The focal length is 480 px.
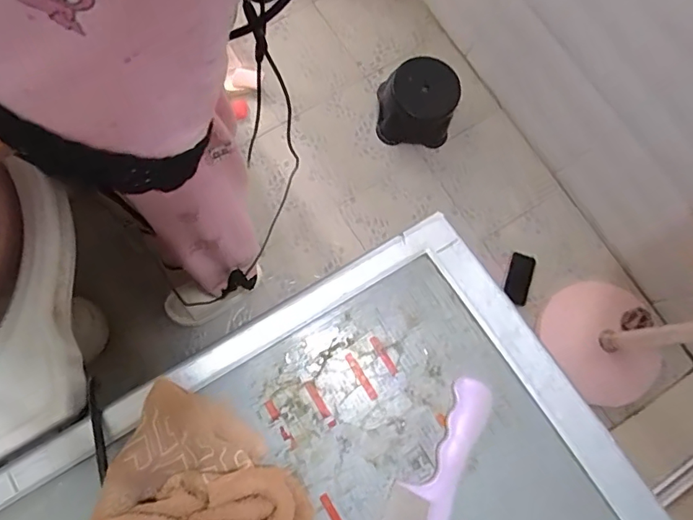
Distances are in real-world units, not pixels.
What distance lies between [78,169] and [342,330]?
0.803 ft

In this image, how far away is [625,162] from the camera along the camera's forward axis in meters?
1.332

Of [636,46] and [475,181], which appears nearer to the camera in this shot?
[636,46]

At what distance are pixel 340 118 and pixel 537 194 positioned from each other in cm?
65.0

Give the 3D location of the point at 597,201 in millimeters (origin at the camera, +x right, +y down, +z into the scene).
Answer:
(709, -165, 1469)

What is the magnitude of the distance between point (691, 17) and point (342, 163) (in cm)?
85.9

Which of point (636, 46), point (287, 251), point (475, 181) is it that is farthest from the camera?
point (475, 181)

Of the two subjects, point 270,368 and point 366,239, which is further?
point 366,239

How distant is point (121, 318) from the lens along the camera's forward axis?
50.55 inches

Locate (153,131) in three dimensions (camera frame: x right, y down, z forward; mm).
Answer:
(-107, -70, 254)

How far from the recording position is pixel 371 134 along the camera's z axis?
1.547m

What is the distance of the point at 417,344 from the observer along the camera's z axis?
42.2cm

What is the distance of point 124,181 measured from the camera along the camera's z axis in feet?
0.883

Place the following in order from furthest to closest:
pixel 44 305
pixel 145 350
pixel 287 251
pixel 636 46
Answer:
pixel 287 251
pixel 145 350
pixel 636 46
pixel 44 305

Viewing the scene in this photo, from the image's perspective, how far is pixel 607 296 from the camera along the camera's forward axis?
1.412 metres

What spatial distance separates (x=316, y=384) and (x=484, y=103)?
1422mm

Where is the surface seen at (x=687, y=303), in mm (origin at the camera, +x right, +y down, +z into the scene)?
(881, 116, 1364)

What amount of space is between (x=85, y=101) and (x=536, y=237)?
145.8cm

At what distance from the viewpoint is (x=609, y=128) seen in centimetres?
133.0

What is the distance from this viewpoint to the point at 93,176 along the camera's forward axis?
0.842 ft

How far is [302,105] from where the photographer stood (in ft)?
5.016

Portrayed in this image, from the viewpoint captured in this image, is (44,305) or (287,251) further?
(287,251)

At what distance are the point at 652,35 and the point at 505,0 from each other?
16.94 inches
